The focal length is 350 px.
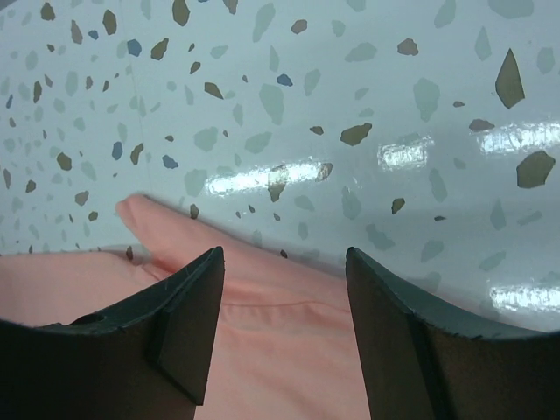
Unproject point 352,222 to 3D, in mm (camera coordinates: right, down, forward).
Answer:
(40, 4, 210)

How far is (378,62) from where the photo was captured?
7.48 inches

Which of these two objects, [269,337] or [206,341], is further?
[269,337]

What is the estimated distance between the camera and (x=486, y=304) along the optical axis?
18.5 centimetres

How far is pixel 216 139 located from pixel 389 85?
0.392 ft

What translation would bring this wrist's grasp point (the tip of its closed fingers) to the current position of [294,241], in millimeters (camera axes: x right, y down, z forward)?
(6, -1, 78)

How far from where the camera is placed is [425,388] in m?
0.07

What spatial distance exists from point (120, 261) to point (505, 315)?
288 mm

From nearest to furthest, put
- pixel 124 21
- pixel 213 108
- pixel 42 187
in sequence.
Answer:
1. pixel 213 108
2. pixel 124 21
3. pixel 42 187

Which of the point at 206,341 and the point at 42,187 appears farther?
the point at 42,187

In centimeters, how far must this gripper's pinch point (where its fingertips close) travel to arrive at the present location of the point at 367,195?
7.9

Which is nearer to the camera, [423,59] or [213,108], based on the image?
[423,59]

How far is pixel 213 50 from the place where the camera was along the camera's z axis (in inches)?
9.12

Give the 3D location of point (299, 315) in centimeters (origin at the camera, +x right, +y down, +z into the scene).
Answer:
(0.9, 6.8, 23.4)

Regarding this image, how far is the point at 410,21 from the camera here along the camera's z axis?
181mm

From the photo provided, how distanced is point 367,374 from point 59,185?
330 millimetres

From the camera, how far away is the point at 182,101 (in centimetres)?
24.9

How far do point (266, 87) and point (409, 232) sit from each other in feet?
0.41

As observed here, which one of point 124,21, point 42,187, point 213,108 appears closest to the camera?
point 213,108

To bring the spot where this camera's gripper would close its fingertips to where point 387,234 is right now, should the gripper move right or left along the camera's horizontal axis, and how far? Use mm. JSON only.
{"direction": "right", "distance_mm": 60}

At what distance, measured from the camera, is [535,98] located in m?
0.16

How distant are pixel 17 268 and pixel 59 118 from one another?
7.12 inches

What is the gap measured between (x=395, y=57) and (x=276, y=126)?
0.08 m

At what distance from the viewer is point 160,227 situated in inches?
10.58

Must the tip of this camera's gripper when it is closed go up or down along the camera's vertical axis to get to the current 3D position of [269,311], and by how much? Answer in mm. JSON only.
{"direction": "down", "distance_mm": 50}

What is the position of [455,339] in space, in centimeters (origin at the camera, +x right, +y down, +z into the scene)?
(2.7, 2.0, 5.5)

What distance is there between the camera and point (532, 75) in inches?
6.40
